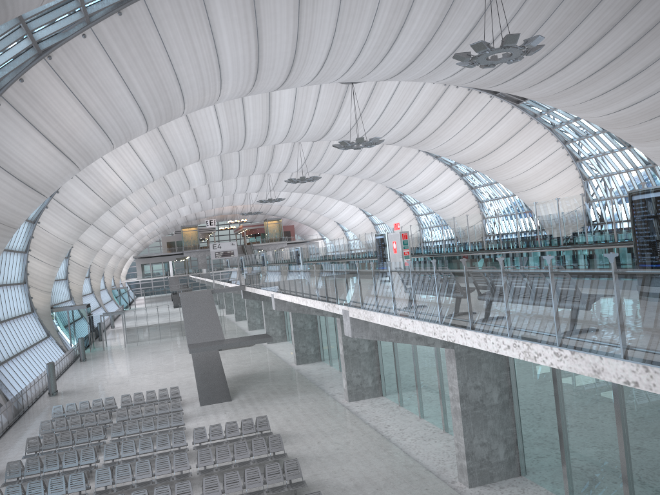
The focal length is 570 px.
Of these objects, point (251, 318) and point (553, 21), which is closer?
point (553, 21)

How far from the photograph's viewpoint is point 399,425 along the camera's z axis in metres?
20.6

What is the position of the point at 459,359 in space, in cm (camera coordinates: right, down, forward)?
(337, 292, 1484)

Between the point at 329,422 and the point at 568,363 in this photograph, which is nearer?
the point at 568,363

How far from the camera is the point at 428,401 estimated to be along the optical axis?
67.1 ft

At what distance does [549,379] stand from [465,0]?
71.3ft

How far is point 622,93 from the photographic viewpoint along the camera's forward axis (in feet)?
120

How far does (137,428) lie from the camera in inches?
836

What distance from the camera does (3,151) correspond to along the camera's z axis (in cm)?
2421

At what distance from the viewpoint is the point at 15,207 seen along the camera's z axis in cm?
2687

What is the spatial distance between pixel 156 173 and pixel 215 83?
62.9ft

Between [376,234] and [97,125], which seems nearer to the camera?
[376,234]

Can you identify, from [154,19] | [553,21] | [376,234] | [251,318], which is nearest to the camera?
[376,234]

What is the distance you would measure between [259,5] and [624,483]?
74.4ft

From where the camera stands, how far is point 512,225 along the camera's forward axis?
697 inches

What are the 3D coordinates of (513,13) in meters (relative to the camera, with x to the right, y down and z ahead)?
(9.68, -12.33, 30.17)

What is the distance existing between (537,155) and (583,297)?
50.8 meters

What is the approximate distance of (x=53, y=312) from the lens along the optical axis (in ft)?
158

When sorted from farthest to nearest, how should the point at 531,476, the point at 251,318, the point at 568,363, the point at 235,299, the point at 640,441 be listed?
the point at 235,299, the point at 251,318, the point at 531,476, the point at 640,441, the point at 568,363

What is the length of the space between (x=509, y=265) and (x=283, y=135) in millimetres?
43636

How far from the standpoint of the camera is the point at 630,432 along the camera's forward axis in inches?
449

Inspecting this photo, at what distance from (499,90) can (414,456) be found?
30.2 m

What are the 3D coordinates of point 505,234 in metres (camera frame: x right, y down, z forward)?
(5.57, -0.40, 18.13)
